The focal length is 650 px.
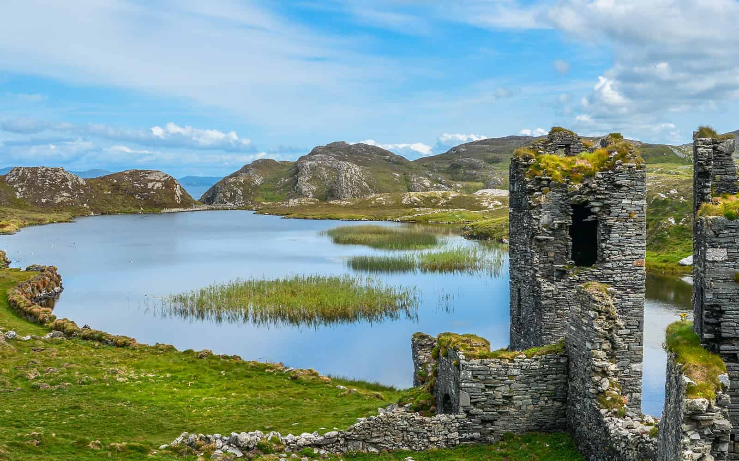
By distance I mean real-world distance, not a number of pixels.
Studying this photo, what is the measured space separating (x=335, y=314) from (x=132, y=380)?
26.1 metres

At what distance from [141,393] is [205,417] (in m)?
5.34

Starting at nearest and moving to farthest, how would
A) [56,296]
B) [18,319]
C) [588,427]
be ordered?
[588,427]
[18,319]
[56,296]

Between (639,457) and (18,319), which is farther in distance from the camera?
(18,319)

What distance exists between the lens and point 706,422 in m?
11.1

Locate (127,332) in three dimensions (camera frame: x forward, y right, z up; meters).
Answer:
(53.53, -20.01, -8.52)

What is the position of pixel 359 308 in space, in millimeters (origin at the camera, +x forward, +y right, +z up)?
(59433, -857, -7276)

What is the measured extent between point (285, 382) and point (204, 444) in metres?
13.0

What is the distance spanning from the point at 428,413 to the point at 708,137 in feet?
41.1

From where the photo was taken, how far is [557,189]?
22717mm

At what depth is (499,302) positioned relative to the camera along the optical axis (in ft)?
207

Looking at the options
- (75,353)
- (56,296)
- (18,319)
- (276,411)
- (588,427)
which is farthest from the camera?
(56,296)

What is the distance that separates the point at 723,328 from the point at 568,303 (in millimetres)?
10243

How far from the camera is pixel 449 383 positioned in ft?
70.3

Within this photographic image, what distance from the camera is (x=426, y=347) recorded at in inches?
1317

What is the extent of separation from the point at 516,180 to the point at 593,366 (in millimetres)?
9110

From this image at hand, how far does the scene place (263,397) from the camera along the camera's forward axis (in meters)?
31.5

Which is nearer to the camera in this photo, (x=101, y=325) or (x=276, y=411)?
(x=276, y=411)

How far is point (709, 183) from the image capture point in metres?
16.5

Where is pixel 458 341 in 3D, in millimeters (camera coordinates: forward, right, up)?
(21482, 3015, -3763)

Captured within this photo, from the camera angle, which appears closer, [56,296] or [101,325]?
[101,325]

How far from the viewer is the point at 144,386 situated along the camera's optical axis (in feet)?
107

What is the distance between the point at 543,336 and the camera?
22.6 metres
